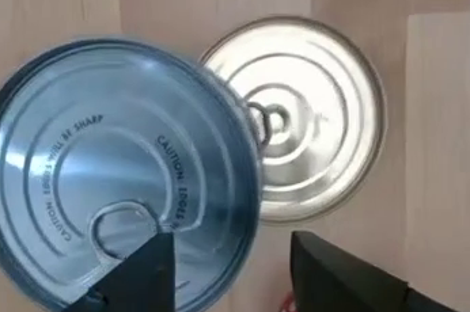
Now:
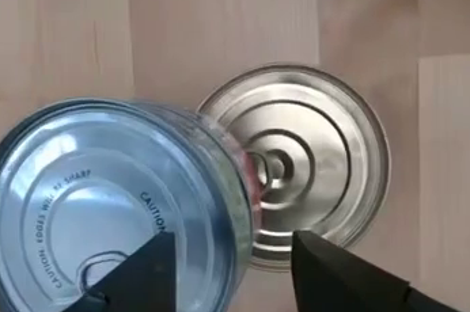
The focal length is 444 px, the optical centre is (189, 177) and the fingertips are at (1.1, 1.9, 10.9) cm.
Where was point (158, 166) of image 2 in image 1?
[176, 110]
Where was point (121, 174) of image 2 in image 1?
[136, 118]
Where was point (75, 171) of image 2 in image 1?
[85, 117]
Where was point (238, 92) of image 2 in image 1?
[236, 45]
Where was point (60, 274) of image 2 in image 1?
[69, 226]
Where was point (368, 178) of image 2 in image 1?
[364, 130]
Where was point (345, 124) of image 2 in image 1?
[342, 76]
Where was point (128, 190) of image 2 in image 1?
[143, 135]
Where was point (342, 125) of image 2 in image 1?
[339, 78]
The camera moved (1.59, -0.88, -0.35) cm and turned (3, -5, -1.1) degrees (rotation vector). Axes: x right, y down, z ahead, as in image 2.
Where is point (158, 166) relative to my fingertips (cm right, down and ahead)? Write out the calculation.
Same point in image 1: (176, 110)
Lens distortion: small
Without the rotation = (176, 110) rotated by (-3, 5, 1.1) degrees = (216, 134)
Shift in x = 216 − 158 = 58 px
Pixels from centre = 216 − 189 = 27 px
Depth = (focal length × move right − pixels from centre × move ahead) / shift = (444 × 1.59 − 27 × (-0.35)) / 58 = (705.96 − (-9.45)) / 58 = 715.41 / 58 = 12.3 cm
Right of the camera = (x − centre x) × depth / focal length = (158 − 189) × 12.3 / 444 = -0.9 cm
Down from the camera = (y − centre y) × depth / focal length = (166 − 177) × 12.3 / 444 = -0.3 cm
From the fingertips = (right, down, depth) − fingertips = (-0.9, -0.3, 12.3) − (1.1, 1.9, 10.9) = (-2.0, -2.2, 1.4) cm
If I closed now, would that point be between the fingertips? no
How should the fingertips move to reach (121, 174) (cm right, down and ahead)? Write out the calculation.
Same point in image 1: (136, 118)
Lens distortion: small
Without the rotation = (136, 118) rotated by (-3, 5, 1.1) degrees = (176, 141)
Shift in x = 176 − 121 = 55 px
Pixels from centre = 176 − 189 = -13 px
Depth = (focal length × move right − pixels from centre × move ahead) / shift = (444 × 1.59 − (-13) × (-0.35)) / 55 = (705.96 − 4.55) / 55 = 701.41 / 55 = 12.8 cm
Right of the camera = (x − centre x) × depth / focal length = (121 − 189) × 12.8 / 444 = -2.0 cm
Down from the camera = (y − centre y) × depth / focal length = (174 − 177) × 12.8 / 444 = -0.1 cm
From the fingertips = (right, down, depth) − fingertips = (-2.0, -0.1, 12.8) − (1.1, 1.9, 10.9) = (-3.1, -2.0, 1.9) cm
If I closed now, would that point be between the fingertips? no
